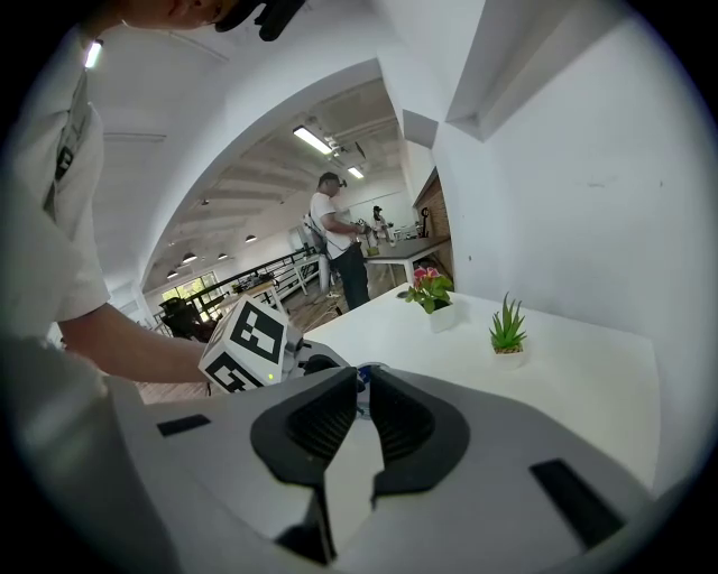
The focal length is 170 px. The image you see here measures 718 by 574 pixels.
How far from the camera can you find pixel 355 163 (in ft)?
12.446

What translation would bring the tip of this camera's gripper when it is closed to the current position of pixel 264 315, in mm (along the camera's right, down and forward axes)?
(-97, -22, 59)

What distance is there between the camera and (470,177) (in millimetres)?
665

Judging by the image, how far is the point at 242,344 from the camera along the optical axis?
0.406ft

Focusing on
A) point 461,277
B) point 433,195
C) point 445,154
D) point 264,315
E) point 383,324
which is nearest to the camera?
point 264,315

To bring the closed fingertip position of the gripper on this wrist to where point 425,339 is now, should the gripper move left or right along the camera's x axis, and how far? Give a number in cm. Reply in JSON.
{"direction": "right", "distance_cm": 15.8}

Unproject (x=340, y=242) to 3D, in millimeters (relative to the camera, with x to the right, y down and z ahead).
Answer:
(-177, -363, 1379)

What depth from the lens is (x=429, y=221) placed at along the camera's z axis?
9.577ft

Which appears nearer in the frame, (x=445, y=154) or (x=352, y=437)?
(x=352, y=437)

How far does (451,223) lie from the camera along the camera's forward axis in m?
1.029

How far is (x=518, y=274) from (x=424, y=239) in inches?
52.67

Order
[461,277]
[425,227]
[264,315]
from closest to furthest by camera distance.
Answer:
[264,315] < [461,277] < [425,227]

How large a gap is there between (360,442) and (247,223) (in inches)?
247.64

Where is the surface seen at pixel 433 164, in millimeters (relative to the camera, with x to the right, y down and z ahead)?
(633, -1078, 1242)

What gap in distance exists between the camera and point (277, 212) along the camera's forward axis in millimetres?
4739

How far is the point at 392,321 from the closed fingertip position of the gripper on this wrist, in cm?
40.5

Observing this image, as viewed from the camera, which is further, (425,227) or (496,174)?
(425,227)

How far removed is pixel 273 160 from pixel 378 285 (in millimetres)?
3574

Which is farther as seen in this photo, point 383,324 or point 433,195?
point 433,195

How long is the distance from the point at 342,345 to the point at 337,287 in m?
3.164

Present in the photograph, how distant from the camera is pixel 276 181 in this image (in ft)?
12.506

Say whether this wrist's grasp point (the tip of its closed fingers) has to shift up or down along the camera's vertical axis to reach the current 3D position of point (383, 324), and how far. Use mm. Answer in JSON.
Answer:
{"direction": "down", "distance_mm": 61}

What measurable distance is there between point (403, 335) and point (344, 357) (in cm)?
15.7

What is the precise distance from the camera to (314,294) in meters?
3.705

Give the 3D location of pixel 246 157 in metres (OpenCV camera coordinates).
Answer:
(-2.283, -2.549, 2.485)

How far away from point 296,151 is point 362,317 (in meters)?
4.096

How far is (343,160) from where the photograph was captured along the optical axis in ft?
11.439
